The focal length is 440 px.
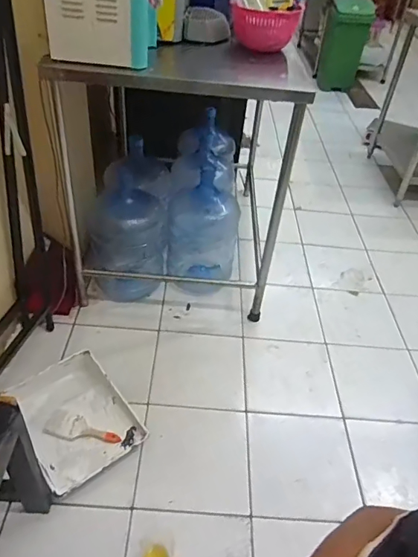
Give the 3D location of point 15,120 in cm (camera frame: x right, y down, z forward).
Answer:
(-56.2, -46.1, 126.4)

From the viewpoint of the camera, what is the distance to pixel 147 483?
1.22m

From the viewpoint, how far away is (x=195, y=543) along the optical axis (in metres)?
1.06

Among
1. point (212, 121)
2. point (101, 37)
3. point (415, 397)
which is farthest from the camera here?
point (212, 121)

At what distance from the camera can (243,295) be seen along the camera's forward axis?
1856 millimetres

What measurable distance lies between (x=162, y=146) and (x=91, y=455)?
5.144 ft

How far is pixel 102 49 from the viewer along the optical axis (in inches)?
44.03

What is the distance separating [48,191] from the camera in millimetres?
1404

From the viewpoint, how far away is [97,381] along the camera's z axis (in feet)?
4.70

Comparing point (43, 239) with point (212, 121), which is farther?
point (212, 121)

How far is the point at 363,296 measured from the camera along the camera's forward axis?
1.97 m

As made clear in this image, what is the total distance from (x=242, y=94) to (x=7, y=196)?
79.7 centimetres

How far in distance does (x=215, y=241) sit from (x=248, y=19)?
0.78m

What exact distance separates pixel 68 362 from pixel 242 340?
0.61 meters

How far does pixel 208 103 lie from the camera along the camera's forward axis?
2138mm

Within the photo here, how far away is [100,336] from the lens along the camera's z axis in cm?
162.1

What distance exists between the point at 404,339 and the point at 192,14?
141.5cm

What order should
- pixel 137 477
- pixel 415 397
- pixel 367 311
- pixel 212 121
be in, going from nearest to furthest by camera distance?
1. pixel 137 477
2. pixel 415 397
3. pixel 367 311
4. pixel 212 121

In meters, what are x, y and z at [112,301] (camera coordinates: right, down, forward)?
(-0.395, 0.094, 1.792)

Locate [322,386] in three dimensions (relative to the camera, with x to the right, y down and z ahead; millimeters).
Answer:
(396, 376, 1539)

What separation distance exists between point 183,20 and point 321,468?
4.783 ft

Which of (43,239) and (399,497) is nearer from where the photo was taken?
(399,497)

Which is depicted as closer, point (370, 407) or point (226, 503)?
point (226, 503)
